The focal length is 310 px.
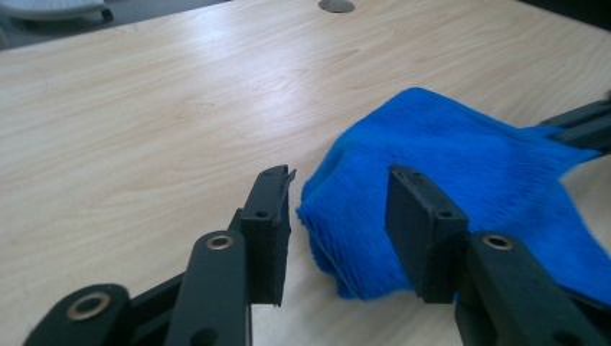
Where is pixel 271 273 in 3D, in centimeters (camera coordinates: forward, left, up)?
(7.5, 0.8, -2.4)

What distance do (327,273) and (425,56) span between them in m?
0.273

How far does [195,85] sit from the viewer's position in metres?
0.278

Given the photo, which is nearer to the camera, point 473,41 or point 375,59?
point 375,59

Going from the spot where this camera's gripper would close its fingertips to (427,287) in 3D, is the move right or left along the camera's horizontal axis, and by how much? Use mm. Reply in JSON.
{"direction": "right", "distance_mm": 20}

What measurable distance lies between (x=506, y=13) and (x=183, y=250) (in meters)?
0.504

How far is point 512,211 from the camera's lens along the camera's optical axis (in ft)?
0.546

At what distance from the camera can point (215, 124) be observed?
246 mm

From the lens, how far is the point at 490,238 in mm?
67

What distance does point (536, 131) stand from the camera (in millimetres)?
187

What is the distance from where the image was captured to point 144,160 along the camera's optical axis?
217mm

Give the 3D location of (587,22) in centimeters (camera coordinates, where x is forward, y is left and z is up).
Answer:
(44.2, -39.9, 21.4)

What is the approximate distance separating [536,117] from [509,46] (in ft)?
0.446

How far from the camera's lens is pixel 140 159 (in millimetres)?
218

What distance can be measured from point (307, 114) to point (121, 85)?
0.546 ft

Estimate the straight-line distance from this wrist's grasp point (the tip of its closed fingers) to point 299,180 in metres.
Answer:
0.100

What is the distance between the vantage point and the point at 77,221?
0.183m

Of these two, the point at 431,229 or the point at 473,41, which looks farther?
the point at 473,41

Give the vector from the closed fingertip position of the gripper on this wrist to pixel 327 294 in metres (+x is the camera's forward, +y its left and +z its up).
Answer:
(0.050, -0.002, -0.056)

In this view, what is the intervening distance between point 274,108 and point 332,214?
0.136 m

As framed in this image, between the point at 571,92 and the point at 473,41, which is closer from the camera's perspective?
the point at 571,92

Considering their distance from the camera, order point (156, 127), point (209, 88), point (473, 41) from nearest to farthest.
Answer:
point (156, 127), point (209, 88), point (473, 41)

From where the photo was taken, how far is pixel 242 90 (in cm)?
27.7

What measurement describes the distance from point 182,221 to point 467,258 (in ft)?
0.532

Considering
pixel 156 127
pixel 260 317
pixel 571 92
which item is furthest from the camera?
pixel 571 92

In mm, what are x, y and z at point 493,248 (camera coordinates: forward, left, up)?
(64, -39, -16)

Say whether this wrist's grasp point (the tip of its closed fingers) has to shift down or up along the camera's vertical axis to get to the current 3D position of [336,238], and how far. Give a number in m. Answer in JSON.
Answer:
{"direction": "down", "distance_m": 0.023}
